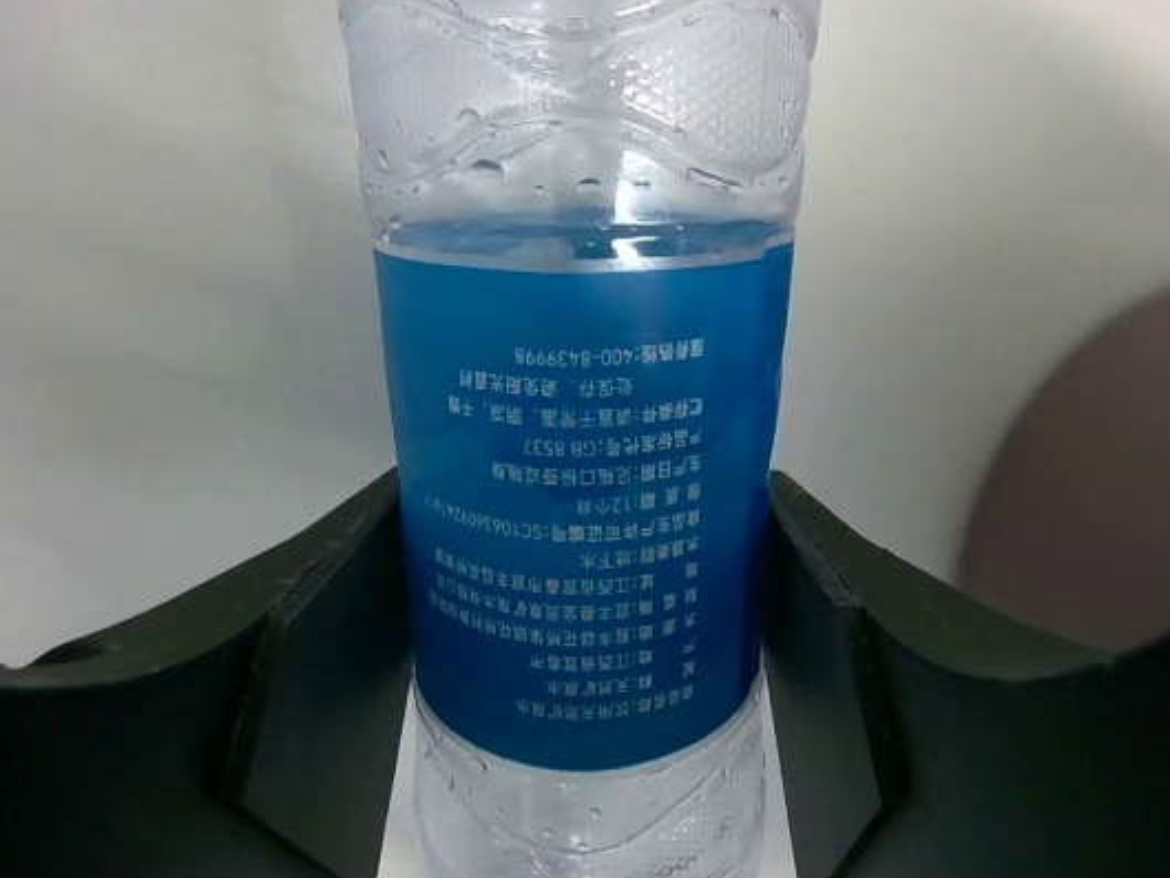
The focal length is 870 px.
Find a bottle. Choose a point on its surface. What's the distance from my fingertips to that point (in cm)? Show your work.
Where the fingertips would meet: at (588, 489), depth: about 14.9 cm
Bottle: at (582, 25), depth: about 9.4 cm
Ahead = object depth - fingertip depth = 9.4 - 14.9 = -5.5 cm
Right of the fingertips: about 0.2 cm
Down from the fingertips: about -5.7 cm
Total distance = sqrt(ahead^2 + right^2 + down^2) = sqrt((-5.5)^2 + 0.2^2 + (-5.7)^2) = 7.9 cm
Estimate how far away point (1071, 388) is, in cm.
21.4
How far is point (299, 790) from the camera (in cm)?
8.7
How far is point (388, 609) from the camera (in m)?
0.12
